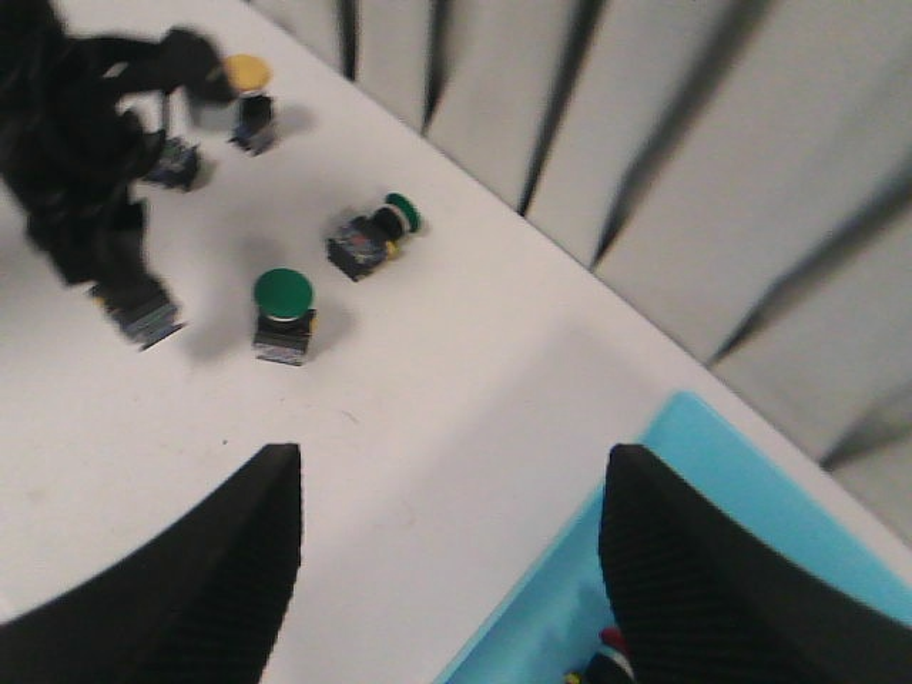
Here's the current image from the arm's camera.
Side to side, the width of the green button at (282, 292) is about 4 cm.
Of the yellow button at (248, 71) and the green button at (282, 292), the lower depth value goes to the green button.
